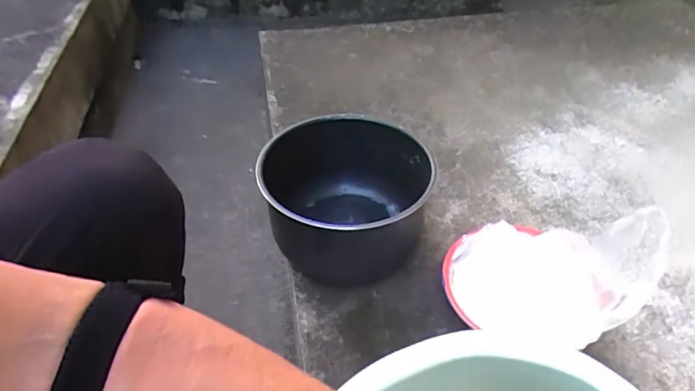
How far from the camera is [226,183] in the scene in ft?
3.37

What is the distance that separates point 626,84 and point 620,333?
73.5 centimetres

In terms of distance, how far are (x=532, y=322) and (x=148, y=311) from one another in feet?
1.46

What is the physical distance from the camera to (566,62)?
119.6 cm

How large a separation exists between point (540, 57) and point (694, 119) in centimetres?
36.3

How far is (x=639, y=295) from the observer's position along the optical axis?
47.6 centimetres

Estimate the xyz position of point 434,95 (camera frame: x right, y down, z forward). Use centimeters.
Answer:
(20.2, -23.1, 111.6)

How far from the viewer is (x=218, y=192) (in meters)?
1.01

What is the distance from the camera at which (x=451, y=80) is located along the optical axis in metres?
1.18

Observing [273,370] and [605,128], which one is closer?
[273,370]

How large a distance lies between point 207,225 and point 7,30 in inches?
20.25

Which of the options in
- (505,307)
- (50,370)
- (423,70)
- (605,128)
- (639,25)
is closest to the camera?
(50,370)

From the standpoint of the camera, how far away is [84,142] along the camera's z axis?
335 mm

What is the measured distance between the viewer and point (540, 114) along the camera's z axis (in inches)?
40.05

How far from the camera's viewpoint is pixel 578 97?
1.06 m

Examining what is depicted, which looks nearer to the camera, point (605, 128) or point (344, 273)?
point (344, 273)

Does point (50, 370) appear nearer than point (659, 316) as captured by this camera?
Yes

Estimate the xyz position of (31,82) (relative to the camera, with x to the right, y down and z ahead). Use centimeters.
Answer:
(-49.7, -17.8, 75.5)

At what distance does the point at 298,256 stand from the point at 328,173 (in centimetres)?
17.4

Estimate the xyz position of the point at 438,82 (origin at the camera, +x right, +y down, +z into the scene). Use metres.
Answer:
(0.223, -0.278, 1.178)

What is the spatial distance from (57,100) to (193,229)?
328 mm

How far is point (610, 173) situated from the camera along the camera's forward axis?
85.2 cm

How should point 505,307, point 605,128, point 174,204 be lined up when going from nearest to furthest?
1. point 174,204
2. point 505,307
3. point 605,128
